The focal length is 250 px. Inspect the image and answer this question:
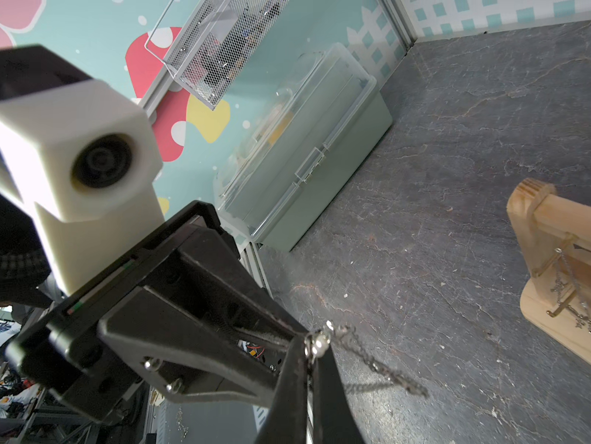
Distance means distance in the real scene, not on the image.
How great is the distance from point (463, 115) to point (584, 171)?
205 mm

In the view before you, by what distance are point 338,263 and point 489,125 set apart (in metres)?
0.345

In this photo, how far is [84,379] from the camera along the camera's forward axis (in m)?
0.120

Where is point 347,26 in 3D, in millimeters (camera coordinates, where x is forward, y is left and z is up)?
(646, -141, 489)

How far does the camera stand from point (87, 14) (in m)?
0.503

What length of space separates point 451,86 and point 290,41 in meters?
0.391

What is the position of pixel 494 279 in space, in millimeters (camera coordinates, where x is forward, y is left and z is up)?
(303, -253, -68)

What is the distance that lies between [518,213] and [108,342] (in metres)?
0.239

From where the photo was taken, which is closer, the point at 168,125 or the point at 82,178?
the point at 82,178

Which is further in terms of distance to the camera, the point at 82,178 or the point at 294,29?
the point at 294,29

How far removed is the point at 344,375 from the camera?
1.291 feet

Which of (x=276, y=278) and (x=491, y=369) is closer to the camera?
(x=491, y=369)

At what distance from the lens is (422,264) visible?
0.379m

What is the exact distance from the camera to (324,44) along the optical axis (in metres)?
0.646

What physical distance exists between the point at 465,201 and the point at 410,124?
233 millimetres

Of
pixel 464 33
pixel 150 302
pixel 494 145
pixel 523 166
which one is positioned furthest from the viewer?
pixel 464 33

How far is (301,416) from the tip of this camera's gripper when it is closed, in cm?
3.2

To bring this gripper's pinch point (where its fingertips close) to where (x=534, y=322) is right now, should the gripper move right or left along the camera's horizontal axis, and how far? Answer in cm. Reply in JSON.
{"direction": "right", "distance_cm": 25.0}

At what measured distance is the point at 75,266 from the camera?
12.0 cm

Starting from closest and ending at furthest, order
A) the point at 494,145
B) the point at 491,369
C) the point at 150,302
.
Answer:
the point at 150,302
the point at 491,369
the point at 494,145

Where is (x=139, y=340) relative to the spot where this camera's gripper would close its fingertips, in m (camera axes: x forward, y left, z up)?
(0.013, 0.071, 0.001)

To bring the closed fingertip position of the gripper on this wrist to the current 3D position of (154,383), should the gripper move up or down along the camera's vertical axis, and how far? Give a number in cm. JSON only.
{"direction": "down", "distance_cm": 2.7}

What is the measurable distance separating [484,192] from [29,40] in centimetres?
85.7

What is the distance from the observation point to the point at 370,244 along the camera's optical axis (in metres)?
0.470

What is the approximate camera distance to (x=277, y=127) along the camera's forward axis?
507mm

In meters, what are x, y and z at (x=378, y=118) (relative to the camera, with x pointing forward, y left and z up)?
(0.537, -0.186, 0.215)

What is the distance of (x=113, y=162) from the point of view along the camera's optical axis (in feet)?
0.297
